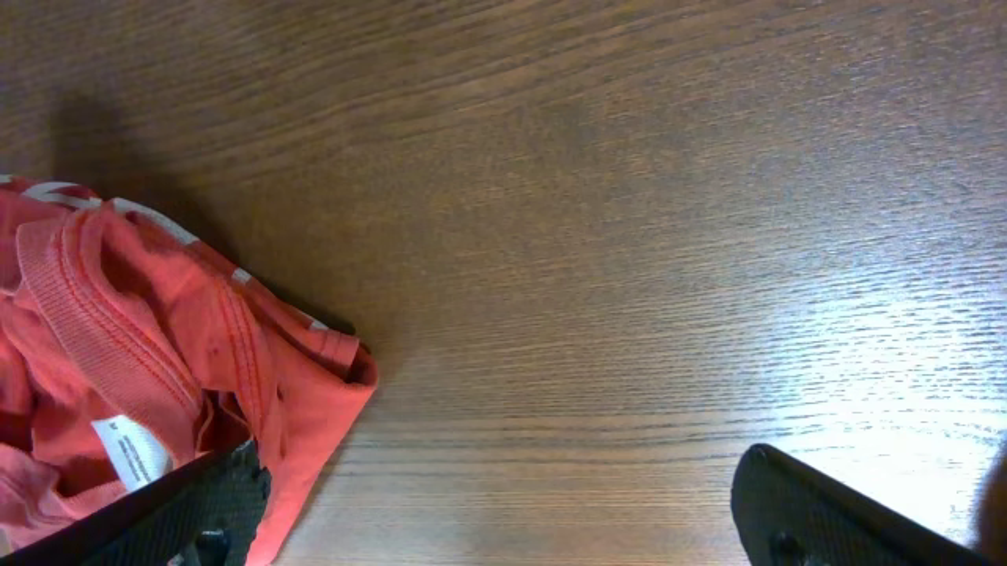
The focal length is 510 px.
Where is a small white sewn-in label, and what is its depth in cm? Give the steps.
Position in the image: (137, 455)
Endpoints: (110, 457), (152, 436)
Size in pixels = sqrt((152 - 110)^2 + (457 - 436)^2) = 47 px
Physical size ≈ 1.8 cm
Distance from the camera = focal length * physical size / size in pixels = 510 * 1.8 / 47 = 19.5 cm
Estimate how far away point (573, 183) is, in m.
0.194
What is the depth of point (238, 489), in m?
0.086
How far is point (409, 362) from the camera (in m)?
0.245
